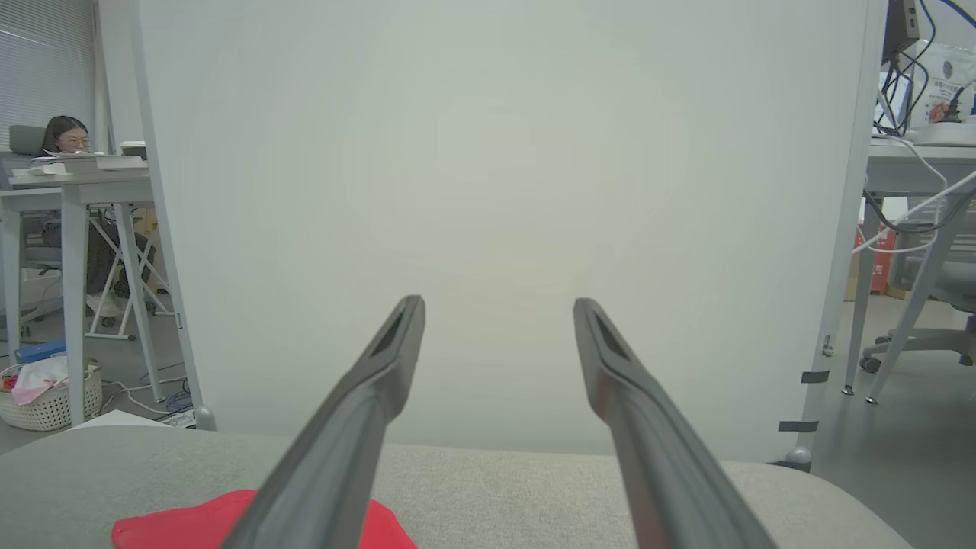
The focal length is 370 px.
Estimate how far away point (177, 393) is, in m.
1.36
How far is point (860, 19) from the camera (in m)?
0.50
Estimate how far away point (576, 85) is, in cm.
57.8
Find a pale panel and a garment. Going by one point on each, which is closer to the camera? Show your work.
Pale panel: at (496, 191), depth ≈ 62.2 cm
Garment: at (176, 526), depth ≈ 32.7 cm
Comparison: 32.7 < 62.2
Closer: garment
